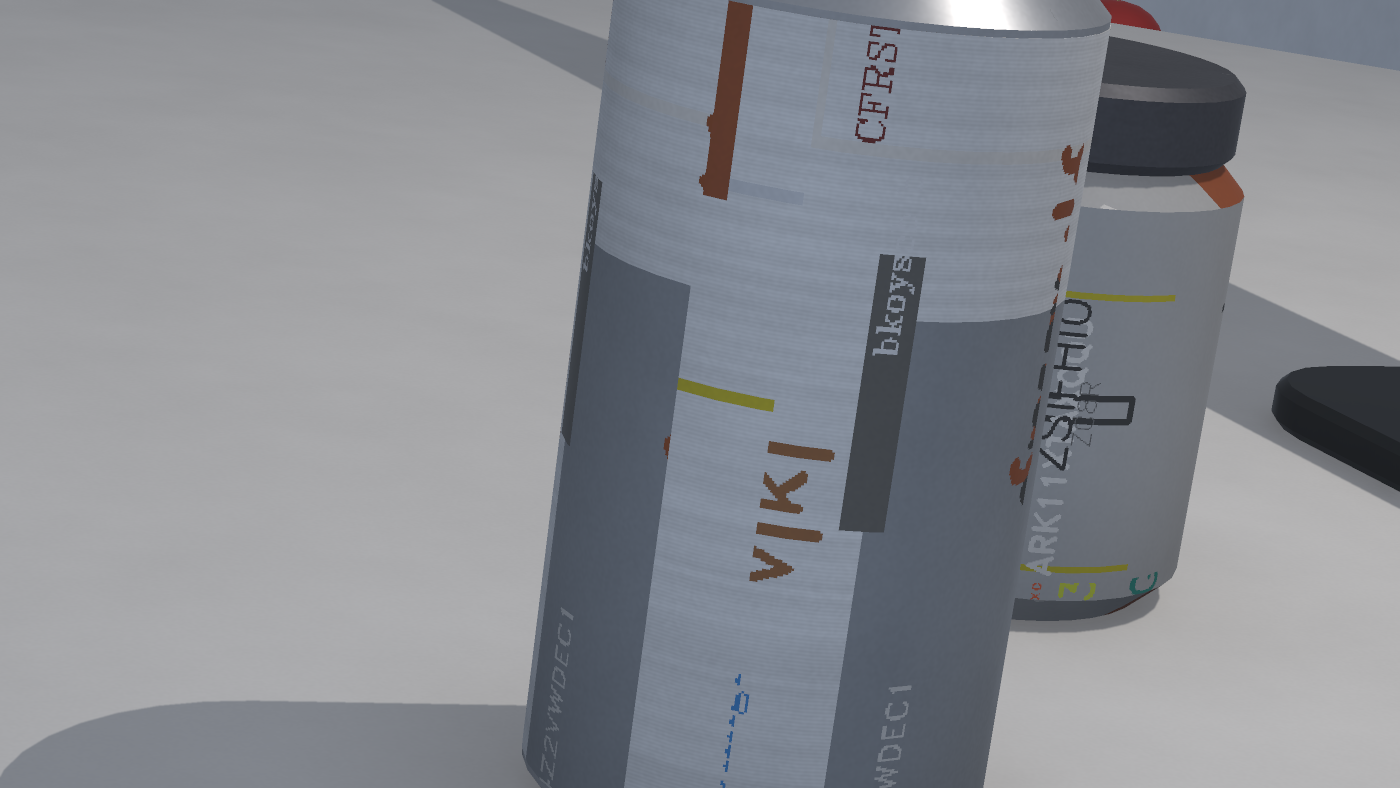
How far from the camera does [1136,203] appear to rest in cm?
49.8

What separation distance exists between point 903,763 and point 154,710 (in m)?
0.111

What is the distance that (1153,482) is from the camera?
1.698 ft

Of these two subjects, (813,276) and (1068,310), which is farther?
(1068,310)

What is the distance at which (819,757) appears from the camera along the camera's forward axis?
39.4 cm

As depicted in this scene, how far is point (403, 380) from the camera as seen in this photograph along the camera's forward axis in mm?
616

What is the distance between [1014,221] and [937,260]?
12 mm

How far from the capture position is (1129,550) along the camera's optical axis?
519mm

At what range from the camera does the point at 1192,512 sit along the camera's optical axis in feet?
1.963

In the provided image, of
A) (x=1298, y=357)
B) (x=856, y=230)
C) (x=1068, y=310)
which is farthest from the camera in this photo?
(x=1298, y=357)

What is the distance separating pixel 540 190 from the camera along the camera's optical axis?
0.813 meters

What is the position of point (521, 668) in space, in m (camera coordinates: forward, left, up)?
(0.468, 0.028, -0.043)

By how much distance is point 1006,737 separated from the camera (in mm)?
466

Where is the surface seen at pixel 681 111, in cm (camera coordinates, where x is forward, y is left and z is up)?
(37.9, 0.2, 3.6)

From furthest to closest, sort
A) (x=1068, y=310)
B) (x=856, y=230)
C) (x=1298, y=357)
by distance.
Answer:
(x=1298, y=357)
(x=1068, y=310)
(x=856, y=230)

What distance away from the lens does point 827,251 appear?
37.5cm

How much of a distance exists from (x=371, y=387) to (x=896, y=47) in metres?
0.260

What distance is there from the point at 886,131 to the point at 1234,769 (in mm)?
144

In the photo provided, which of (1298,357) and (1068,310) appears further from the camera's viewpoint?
(1298,357)

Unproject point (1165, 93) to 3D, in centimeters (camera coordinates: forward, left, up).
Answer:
(49.7, -7.7, 5.0)

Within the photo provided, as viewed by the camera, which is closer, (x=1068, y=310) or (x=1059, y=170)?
(x=1059, y=170)

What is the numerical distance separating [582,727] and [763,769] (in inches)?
1.05

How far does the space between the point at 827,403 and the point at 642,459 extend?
27mm
